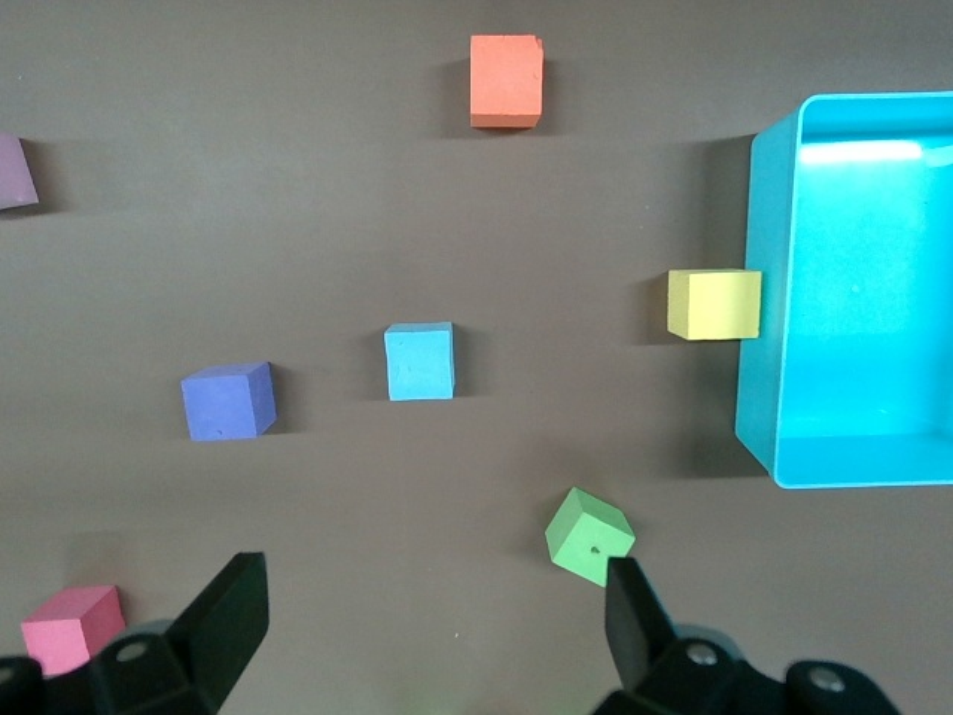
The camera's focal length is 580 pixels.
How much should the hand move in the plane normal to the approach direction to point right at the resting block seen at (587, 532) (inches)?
4.6 inches right, then 5.9 inches down

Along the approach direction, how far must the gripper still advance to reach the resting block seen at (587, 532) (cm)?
roughly 37.3 centimetres

